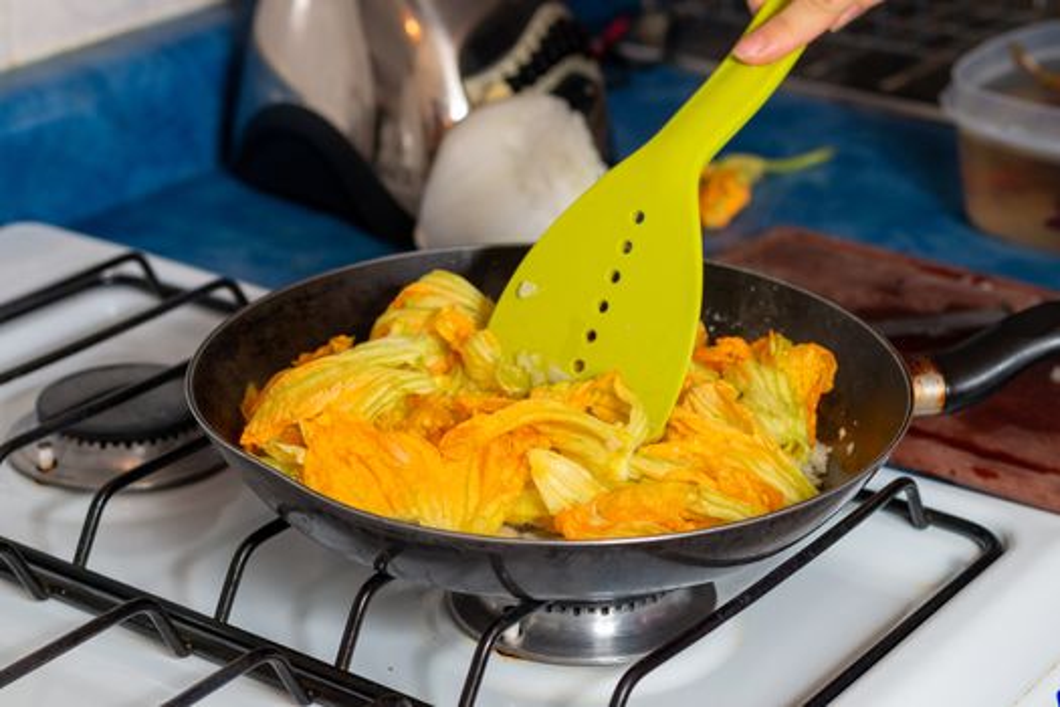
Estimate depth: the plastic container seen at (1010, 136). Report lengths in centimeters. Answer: about 125.4 cm
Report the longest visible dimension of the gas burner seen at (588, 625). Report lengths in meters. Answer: about 0.088 m
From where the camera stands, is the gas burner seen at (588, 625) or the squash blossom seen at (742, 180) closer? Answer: the gas burner
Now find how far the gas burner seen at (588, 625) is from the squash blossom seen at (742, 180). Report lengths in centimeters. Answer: about 48.1 cm
